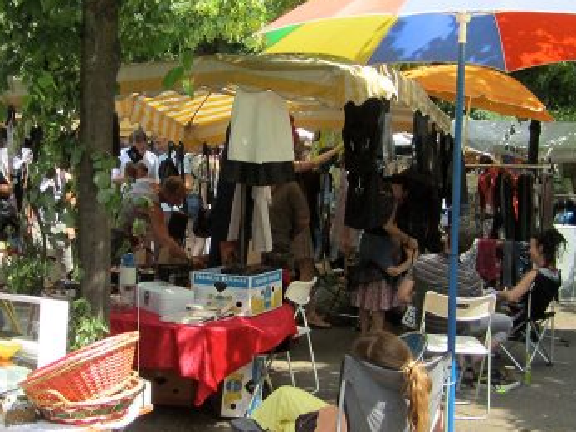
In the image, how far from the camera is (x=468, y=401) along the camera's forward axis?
7643 millimetres

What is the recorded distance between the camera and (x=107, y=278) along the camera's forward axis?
5.71 m

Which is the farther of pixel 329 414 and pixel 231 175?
pixel 231 175

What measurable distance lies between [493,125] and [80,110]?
13323 mm

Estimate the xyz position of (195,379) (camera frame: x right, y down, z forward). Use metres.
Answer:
(-0.58, 1.02, 6.22)

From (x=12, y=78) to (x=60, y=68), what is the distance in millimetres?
296

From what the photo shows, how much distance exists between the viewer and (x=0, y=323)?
511 centimetres

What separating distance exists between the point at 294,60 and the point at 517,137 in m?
10.5

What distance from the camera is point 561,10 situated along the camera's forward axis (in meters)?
4.32

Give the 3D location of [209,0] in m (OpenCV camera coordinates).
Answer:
(-1.17, -3.21, 14.83)

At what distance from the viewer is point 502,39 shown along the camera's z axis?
638cm

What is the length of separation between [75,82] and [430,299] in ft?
9.29

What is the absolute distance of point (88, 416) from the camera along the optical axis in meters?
4.16

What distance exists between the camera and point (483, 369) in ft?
27.1

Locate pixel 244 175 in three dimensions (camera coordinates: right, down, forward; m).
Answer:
(-0.32, -0.30, 7.44)

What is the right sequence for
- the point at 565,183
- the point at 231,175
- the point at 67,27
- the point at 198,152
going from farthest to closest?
the point at 565,183, the point at 198,152, the point at 231,175, the point at 67,27

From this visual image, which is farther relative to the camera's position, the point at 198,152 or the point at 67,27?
the point at 198,152

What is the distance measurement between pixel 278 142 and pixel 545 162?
10026mm

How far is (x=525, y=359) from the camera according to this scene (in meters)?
9.12

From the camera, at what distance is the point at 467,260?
28.1 ft

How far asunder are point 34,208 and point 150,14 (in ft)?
4.61

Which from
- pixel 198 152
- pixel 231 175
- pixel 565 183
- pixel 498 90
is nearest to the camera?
pixel 231 175

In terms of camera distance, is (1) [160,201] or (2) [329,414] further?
(1) [160,201]
